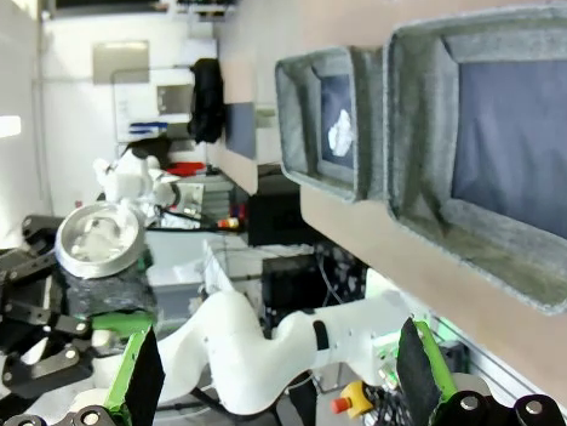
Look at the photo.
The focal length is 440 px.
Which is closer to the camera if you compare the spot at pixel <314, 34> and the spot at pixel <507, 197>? spot at pixel <507, 197>
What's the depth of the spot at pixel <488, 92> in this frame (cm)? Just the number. 41.9
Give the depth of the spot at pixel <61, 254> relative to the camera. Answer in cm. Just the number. 21.4
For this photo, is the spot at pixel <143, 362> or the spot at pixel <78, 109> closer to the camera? spot at pixel <143, 362>
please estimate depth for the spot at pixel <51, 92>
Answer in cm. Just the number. 519.3
